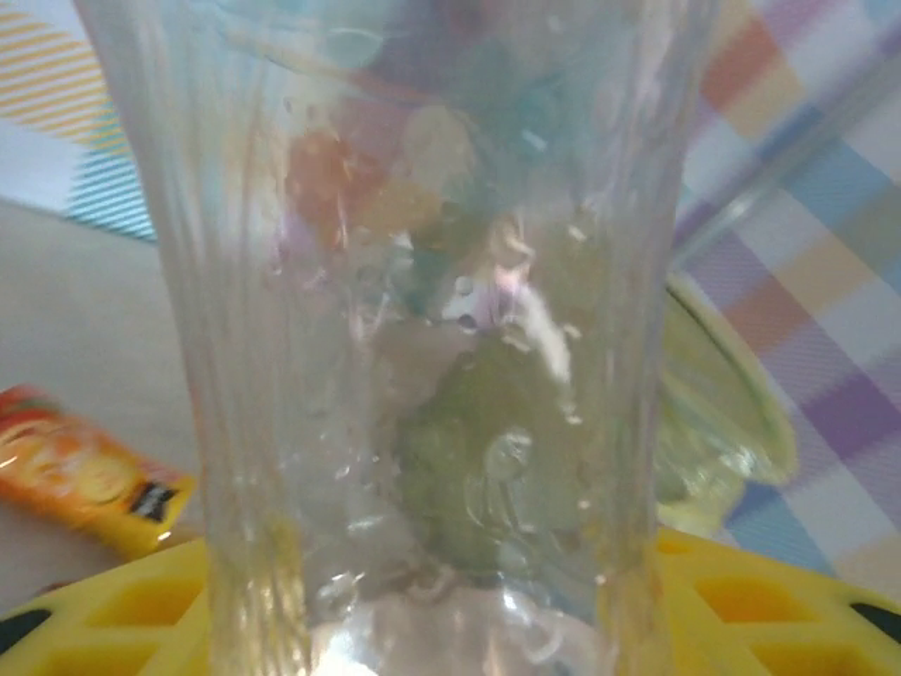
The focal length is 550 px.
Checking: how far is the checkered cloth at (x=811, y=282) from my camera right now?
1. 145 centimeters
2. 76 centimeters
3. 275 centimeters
2

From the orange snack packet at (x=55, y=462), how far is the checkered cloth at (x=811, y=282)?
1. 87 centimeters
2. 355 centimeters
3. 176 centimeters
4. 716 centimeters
1

